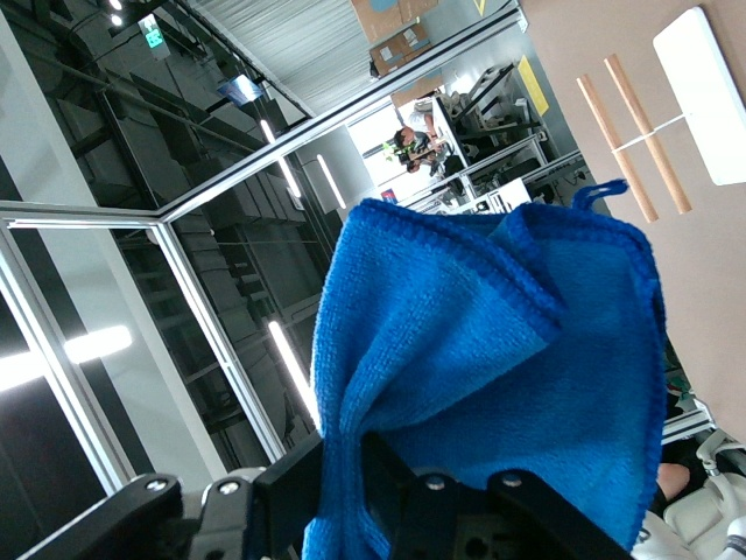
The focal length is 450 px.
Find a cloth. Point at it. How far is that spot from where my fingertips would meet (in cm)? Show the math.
Where the fingertips would meet: at (346, 446), depth ≈ 16.4 cm
Cloth: at (493, 343), depth ≈ 12.5 cm
Forward = object depth − fingertip depth = 12.5 − 16.4 = -3.9 cm
Right of the fingertips ≈ 4.3 cm
Down from the fingertips ≈ -4.3 cm
Total distance = √(forward² + right² + down²) = √((-3.9)² + 4.3² + (-4.3)²) = 7.2 cm
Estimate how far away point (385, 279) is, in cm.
13.1
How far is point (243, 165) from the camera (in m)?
1.253
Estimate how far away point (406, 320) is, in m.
0.127
